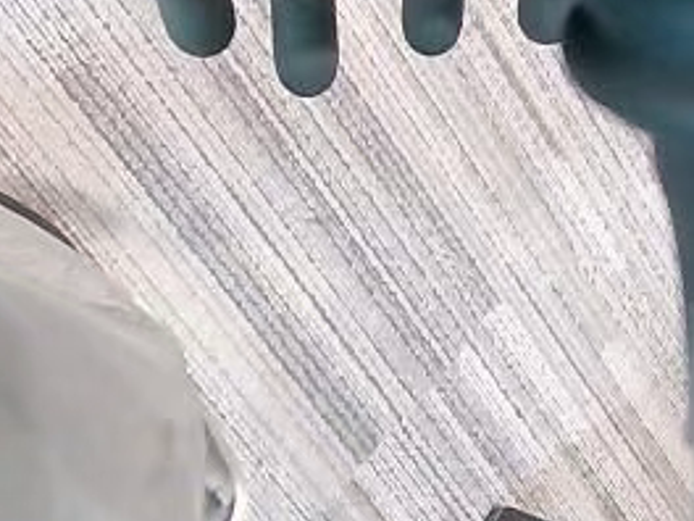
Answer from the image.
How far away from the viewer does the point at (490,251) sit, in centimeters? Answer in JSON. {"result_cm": 55.0}
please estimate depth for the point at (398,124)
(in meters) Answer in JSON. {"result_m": 0.519}
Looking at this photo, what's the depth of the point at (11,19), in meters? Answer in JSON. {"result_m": 0.410}
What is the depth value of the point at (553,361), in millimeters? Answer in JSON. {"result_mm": 575}
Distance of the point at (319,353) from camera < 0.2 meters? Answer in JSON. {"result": false}
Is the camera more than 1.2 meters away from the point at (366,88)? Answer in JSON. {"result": false}
